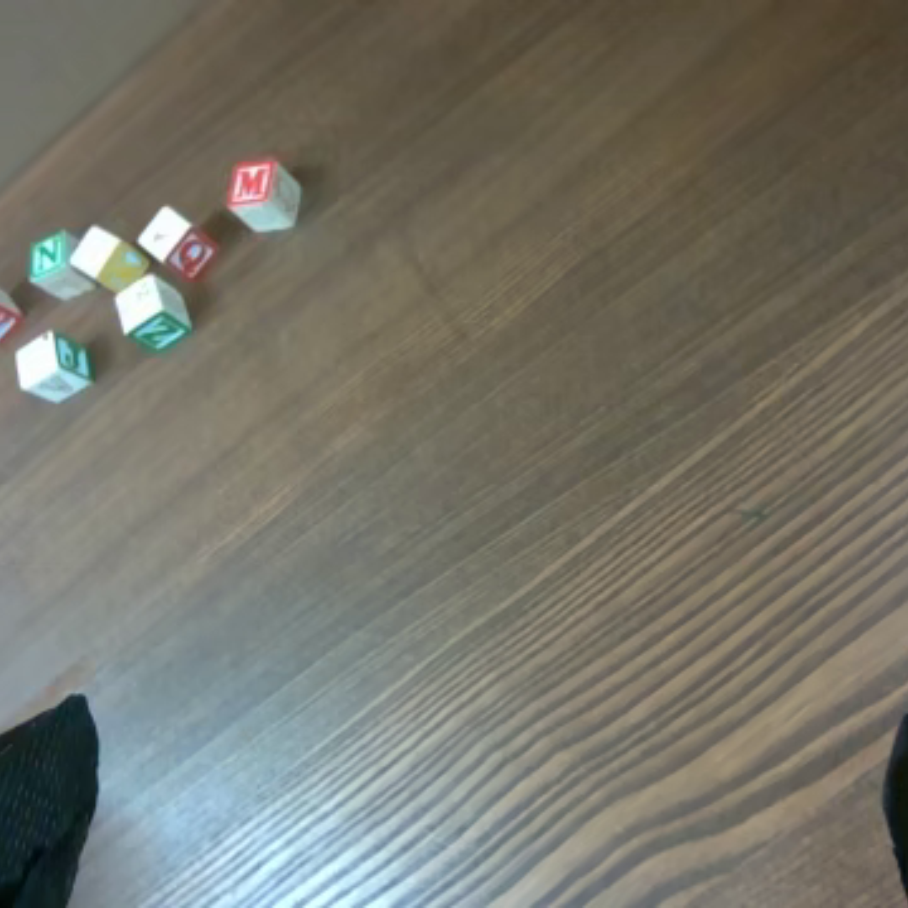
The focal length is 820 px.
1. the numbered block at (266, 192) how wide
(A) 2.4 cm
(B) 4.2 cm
B
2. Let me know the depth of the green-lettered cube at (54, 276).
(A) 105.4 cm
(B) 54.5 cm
B
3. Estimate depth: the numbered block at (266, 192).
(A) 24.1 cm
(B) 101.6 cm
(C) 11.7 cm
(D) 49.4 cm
D
